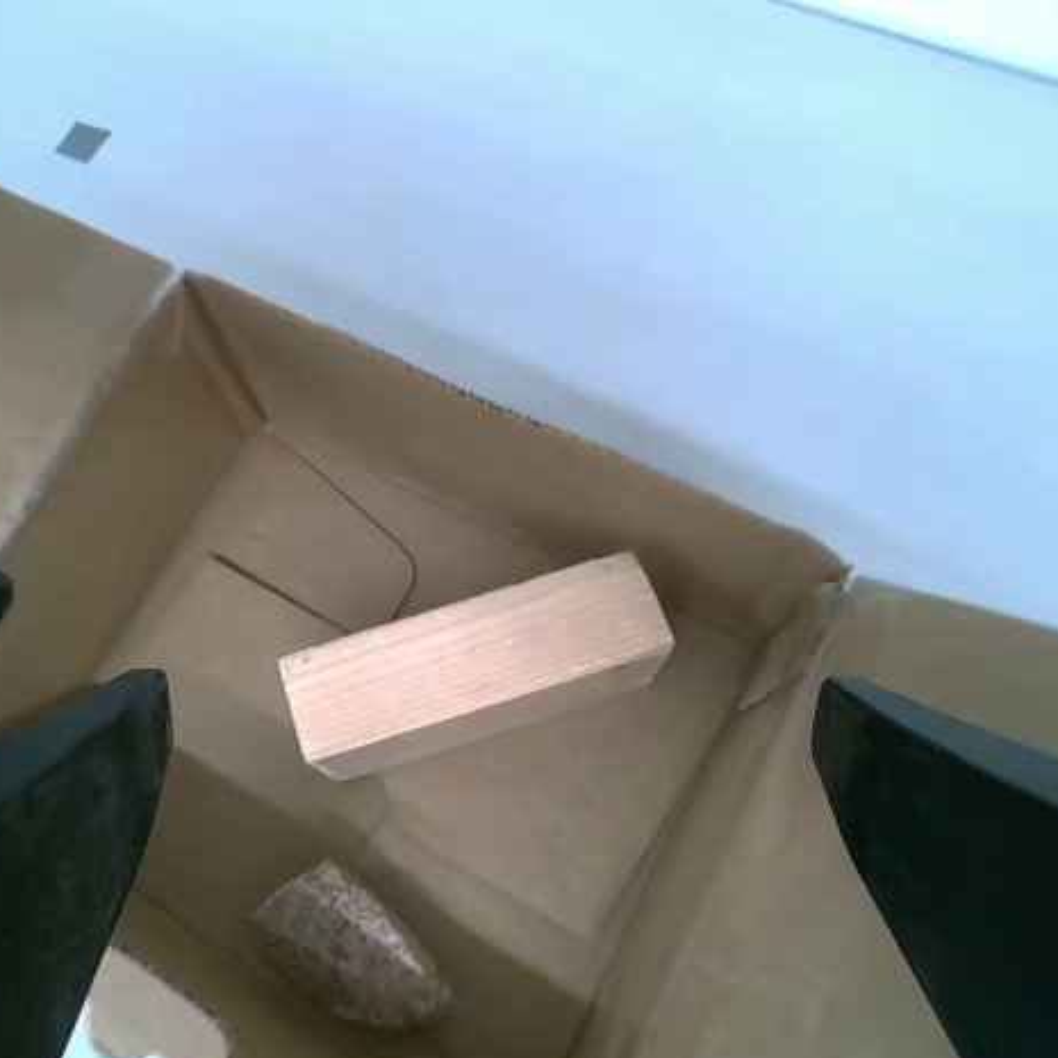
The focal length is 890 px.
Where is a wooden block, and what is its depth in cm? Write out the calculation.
Location: (547, 647)
Opposite edges: (293, 725), (661, 611)
Size in pixels = sqrt((661 - 293)^2 + (725 - 611)^2) = 385 px
Real size ≈ 12.3 cm
Distance = focal length * real size / size in pixels = 890 * 12.3 / 385 = 28.4 cm
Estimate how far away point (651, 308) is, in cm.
40.3
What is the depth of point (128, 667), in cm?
36.6
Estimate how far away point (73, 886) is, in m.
0.083
